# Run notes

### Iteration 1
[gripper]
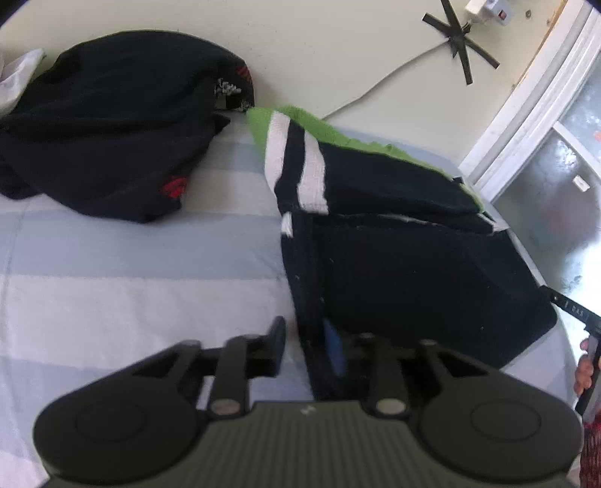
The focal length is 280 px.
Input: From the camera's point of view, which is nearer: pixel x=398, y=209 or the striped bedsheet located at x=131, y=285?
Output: The striped bedsheet located at x=131, y=285, it seems.
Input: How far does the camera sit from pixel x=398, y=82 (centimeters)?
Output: Its depth is about 40.6 cm.
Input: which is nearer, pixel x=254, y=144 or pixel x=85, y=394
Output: That's pixel x=85, y=394.
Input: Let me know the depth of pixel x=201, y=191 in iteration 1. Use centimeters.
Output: I'd say 22.6 cm.

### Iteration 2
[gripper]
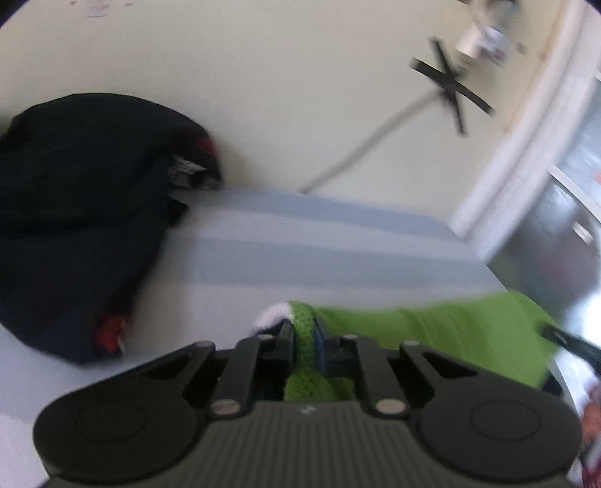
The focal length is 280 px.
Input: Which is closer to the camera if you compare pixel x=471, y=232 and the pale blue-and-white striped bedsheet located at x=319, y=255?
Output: That's the pale blue-and-white striped bedsheet located at x=319, y=255.
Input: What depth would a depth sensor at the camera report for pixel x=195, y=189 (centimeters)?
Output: Looks like 32.0 cm.
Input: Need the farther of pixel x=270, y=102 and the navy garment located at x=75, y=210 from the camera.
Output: Pixel x=270, y=102.

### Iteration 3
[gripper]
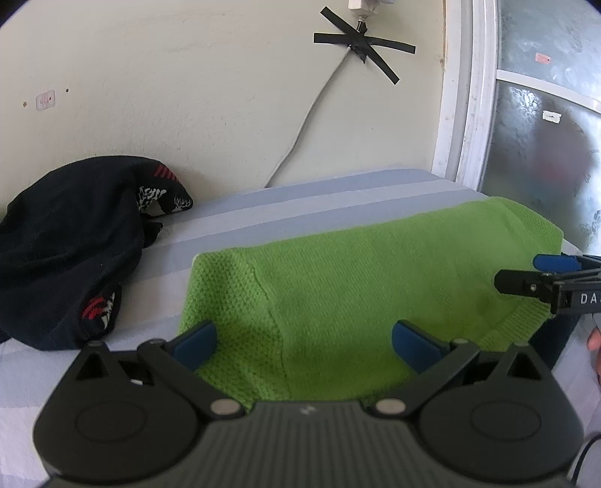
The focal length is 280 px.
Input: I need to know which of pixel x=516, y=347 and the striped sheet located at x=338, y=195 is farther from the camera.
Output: My answer is the striped sheet located at x=338, y=195.
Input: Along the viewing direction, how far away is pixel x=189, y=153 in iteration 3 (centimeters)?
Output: Close to 36.6 cm.
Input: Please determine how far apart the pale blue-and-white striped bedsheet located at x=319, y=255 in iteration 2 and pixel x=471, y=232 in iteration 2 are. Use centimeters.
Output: Approximately 50.3 cm.
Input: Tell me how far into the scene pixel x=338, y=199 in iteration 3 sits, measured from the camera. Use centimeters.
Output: Its depth is about 38.5 cm.
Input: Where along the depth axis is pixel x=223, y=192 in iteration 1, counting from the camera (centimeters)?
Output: The camera is 23.5 cm from pixel x=223, y=192 in iteration 1.
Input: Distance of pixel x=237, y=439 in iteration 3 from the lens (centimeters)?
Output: Roughly 4.9 cm from the viewpoint.
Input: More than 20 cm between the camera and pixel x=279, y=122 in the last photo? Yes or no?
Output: Yes
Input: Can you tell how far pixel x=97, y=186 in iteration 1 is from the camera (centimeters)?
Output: Looks like 16.9 cm.
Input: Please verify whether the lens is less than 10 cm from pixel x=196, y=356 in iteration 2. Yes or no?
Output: Yes
